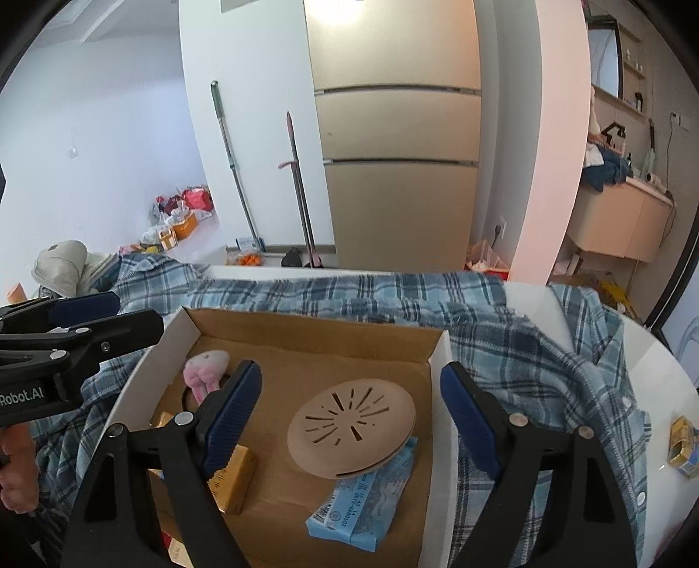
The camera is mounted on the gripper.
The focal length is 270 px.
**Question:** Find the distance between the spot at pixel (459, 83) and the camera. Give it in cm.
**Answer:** About 57.2 cm

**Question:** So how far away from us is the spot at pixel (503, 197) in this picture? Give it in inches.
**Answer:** About 42.6 in

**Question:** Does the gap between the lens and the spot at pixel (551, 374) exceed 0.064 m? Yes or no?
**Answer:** Yes

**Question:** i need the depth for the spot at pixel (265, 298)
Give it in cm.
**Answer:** About 28.6 cm

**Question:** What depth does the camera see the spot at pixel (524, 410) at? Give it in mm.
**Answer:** About 156 mm

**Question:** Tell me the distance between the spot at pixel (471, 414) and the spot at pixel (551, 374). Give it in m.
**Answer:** About 0.135 m

